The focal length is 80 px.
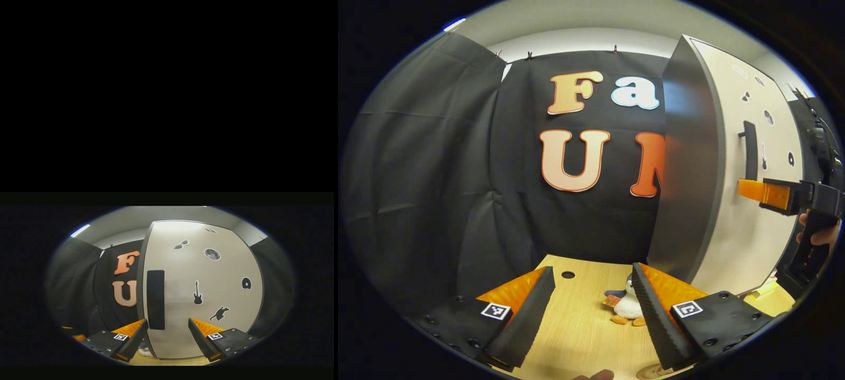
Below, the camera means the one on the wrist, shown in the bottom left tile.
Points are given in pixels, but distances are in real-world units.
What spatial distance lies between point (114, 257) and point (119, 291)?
1.433 ft

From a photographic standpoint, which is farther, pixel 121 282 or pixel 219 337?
pixel 121 282

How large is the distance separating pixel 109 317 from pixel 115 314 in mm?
110

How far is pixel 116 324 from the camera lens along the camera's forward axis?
1.852ft

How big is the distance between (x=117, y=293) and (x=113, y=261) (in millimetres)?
414

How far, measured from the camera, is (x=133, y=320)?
0.663 metres

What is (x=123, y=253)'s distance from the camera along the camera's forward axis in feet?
2.131

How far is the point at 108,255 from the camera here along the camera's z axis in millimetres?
573

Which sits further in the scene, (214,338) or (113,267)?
(113,267)

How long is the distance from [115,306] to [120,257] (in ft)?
1.996

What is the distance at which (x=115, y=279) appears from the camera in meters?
0.679

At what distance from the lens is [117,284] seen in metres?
0.693

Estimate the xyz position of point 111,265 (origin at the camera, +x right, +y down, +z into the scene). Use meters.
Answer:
(-0.601, -0.332, 0.625)

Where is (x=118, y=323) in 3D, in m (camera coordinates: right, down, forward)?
(-0.459, 0.336, 0.580)

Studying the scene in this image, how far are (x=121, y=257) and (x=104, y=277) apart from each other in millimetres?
301

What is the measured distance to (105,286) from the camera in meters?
0.623

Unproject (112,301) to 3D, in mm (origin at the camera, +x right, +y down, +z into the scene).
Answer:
(-591, 110, 686)

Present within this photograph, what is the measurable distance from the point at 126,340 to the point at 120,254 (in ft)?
2.984

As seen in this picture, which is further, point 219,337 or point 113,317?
point 113,317

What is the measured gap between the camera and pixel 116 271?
2.178 feet

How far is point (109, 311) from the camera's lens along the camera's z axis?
0.656 m
